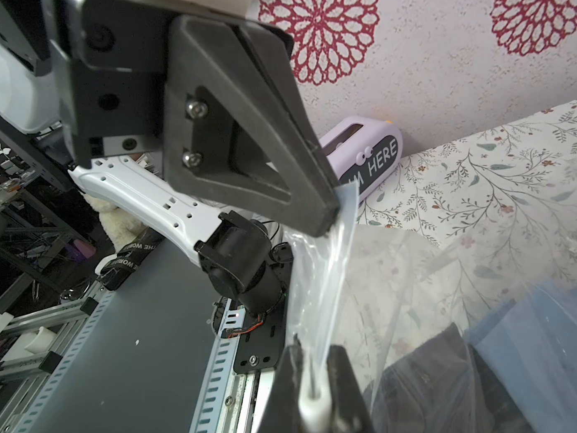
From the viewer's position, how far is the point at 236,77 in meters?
0.093

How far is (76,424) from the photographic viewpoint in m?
0.471

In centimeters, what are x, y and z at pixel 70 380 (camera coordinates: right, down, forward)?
(-38.4, 27.2, 55.0)

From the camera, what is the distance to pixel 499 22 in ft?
1.428

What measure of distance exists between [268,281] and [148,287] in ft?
1.189

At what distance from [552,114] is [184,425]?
0.731 meters

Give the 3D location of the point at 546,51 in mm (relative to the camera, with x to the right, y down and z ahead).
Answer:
(468, -278, 449)

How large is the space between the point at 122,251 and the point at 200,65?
2.457ft

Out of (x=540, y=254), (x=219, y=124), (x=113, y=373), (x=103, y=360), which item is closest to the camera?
(x=219, y=124)

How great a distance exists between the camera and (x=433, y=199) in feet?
1.443

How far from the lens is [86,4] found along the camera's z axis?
8.3 centimetres

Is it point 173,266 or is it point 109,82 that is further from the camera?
point 173,266

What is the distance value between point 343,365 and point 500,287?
0.325m

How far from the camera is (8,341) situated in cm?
73.3

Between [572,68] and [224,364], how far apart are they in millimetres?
766

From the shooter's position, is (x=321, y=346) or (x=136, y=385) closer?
(x=321, y=346)

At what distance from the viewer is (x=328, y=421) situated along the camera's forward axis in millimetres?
70

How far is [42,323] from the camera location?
2.341ft

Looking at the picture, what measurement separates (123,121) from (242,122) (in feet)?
0.167

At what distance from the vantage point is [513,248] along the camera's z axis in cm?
32.7

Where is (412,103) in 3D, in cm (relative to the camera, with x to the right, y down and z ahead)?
(25.5, -21.5, 53.9)

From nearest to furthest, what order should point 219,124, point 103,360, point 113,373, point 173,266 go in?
1. point 219,124
2. point 113,373
3. point 103,360
4. point 173,266

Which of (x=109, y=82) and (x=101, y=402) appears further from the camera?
(x=101, y=402)
